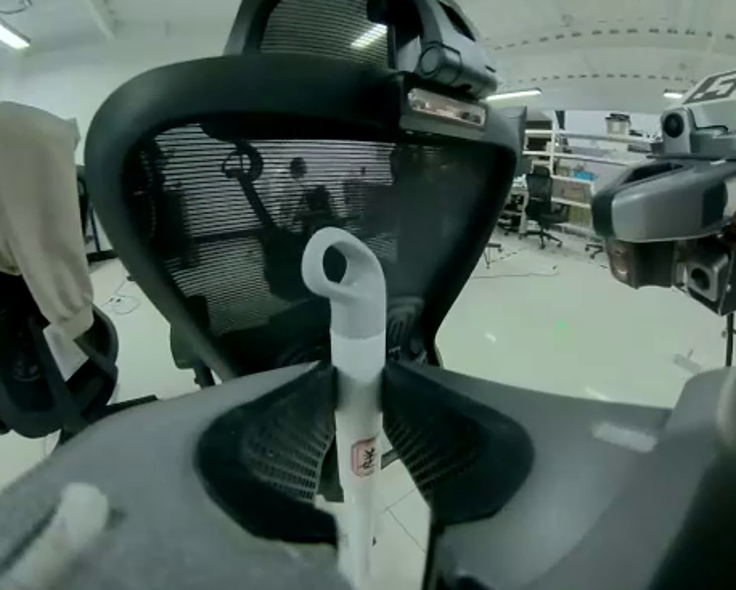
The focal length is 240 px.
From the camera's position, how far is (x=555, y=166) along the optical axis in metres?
3.514

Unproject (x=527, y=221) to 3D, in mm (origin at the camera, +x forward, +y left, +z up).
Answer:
(3407, -2585, 1085)

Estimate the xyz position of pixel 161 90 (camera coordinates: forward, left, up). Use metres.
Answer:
(0.078, 0.117, 0.109)

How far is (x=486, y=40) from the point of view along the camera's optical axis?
2.035 m

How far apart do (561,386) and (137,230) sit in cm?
158.6

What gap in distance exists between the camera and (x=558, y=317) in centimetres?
159.0

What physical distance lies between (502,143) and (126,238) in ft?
1.336

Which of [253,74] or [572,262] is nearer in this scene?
[253,74]

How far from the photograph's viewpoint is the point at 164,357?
1099mm

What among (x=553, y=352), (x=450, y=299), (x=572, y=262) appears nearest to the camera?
(x=450, y=299)

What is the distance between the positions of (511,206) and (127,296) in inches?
194.86

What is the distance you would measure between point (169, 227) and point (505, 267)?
2.732m

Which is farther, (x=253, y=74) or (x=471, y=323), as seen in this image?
(x=471, y=323)

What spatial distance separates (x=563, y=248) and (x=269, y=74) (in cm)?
411.3

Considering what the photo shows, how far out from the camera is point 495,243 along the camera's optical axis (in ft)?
9.702

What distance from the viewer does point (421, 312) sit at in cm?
46.3

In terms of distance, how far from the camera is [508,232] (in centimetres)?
358.6

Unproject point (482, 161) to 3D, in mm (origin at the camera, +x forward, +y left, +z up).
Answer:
(305, -173, 189)

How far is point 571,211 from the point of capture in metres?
3.630

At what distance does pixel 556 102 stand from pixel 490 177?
5838 mm

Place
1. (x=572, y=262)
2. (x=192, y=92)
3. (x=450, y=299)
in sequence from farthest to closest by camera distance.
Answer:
1. (x=572, y=262)
2. (x=450, y=299)
3. (x=192, y=92)

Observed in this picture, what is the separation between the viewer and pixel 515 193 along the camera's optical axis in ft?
10.743

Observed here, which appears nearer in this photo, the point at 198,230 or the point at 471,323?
the point at 198,230
